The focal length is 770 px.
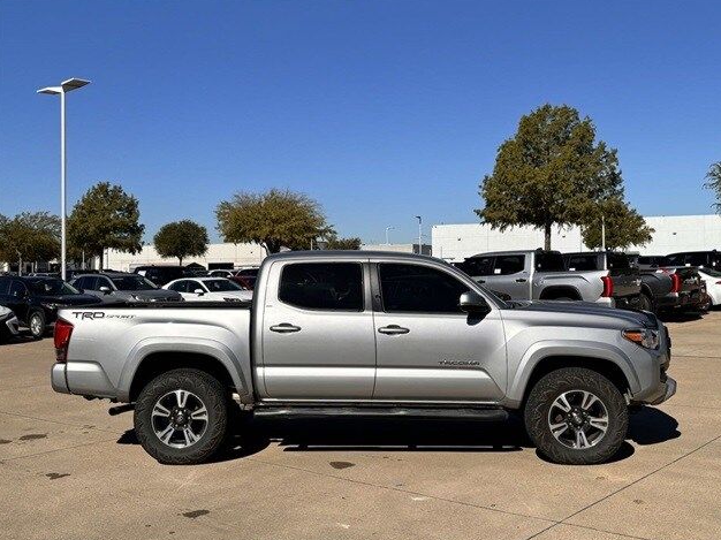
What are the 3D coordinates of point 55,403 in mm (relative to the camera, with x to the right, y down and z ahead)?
(-3877, 1701, 9792)

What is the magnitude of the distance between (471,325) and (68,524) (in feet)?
11.4

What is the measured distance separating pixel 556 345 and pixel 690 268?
16.1 m

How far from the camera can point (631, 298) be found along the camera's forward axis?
17816 millimetres

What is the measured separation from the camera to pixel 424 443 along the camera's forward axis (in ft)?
24.3

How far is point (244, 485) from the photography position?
610cm

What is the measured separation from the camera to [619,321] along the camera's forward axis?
21.8ft

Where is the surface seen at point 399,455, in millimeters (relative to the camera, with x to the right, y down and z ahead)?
(350, 1683, 6968)

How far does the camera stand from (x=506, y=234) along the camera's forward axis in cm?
7643

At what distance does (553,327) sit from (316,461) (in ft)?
7.83

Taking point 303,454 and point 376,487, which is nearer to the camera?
point 376,487

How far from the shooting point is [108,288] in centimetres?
2230

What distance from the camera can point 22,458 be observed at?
277 inches

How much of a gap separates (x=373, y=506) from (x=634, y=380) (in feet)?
8.35

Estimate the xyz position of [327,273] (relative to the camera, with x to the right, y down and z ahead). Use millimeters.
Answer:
(-295, 31, 6896)

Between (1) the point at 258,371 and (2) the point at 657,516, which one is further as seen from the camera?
(1) the point at 258,371

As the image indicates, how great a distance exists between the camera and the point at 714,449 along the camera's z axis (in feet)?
23.1

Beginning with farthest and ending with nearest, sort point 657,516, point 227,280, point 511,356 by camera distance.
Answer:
point 227,280 > point 511,356 > point 657,516

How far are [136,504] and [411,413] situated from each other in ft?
7.49

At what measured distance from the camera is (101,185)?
5527 centimetres

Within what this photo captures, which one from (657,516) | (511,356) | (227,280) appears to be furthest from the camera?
(227,280)

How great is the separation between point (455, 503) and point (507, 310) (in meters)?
1.85
